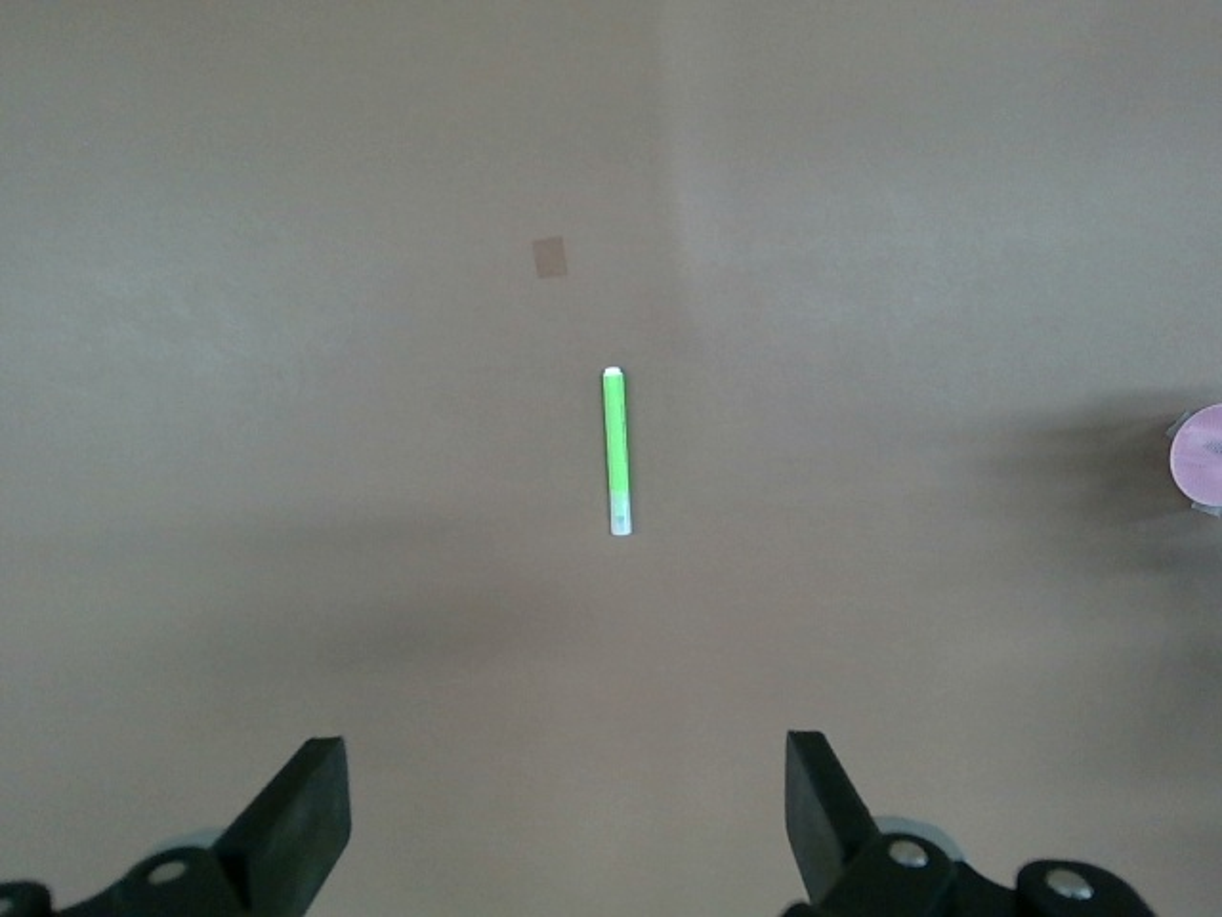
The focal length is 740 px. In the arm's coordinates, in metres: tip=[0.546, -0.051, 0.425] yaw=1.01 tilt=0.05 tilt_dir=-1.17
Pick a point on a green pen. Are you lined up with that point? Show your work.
Green pen: at (613, 377)
Going straight down, the gripper lands at: (621, 474)
Error right in the picture ≈ -0.004 m
Error up in the picture ≈ 0.076 m
Picture right, in the arm's axes = (cos(yaw), sin(yaw)) = (cos(1.01), sin(1.01)) = (0.532, 0.847)
Picture up, in the arm's axes = (-sin(yaw), cos(yaw)) = (-0.847, 0.532)
Move = error right × picture right + error up × picture up = -0.004 × (0.532, 0.847) + 0.076 × (-0.847, 0.532) = (-0.067, 0.037) m
Target = tip + move = (0.546, -0.051) + (-0.067, 0.037) = (0.479, -0.014) m
Length of the move = √((-0.067)² + 0.037²) = 0.077 m
Lined up (within 0.02 m)? 0.077 ≥ 0.02, so no
